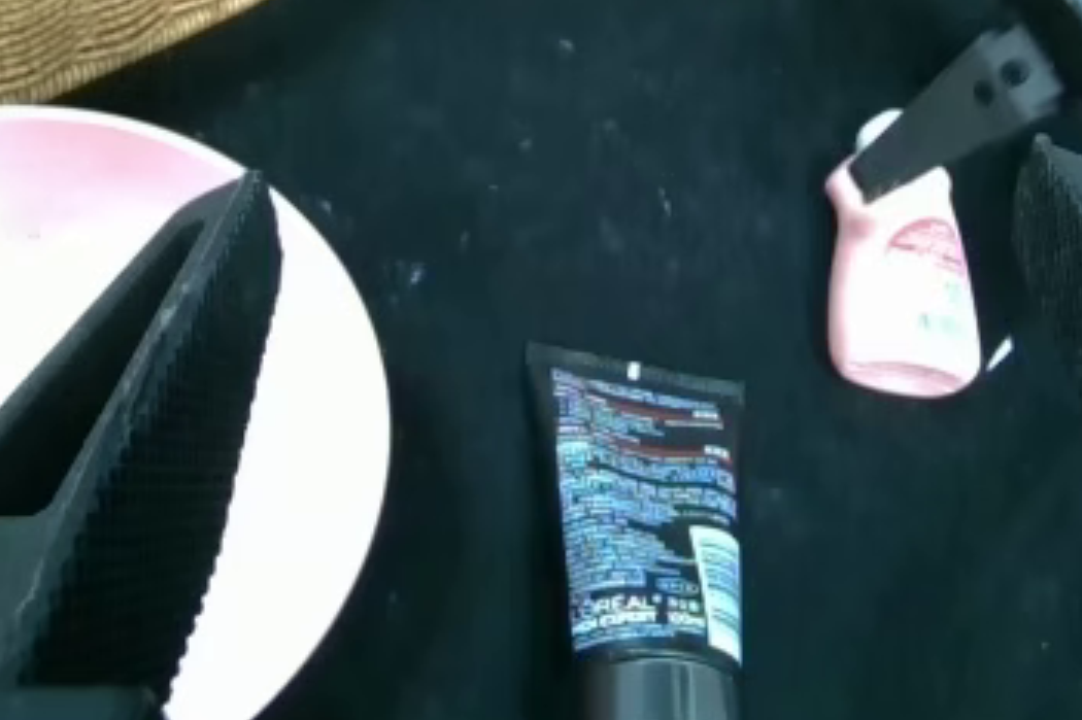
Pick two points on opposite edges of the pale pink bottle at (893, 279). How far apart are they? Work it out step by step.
Actual size ≈ 4.9 cm
Opposite edges: (831, 280), (967, 278)
Size in pixels = √((967 - 831)² + (280 - 278)²) = 136 px
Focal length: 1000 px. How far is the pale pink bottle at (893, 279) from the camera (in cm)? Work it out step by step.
Distance from the camera = focal length × actual size / size in pixels = 1000 × 4.9 / 136 = 36.0 cm
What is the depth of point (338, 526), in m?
0.225
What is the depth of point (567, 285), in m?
0.333
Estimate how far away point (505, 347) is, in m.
0.315
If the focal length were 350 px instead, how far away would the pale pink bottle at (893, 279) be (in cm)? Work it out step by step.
Distance from the camera = focal length × actual size / size in pixels = 350 × 4.9 / 136 = 12.6 cm
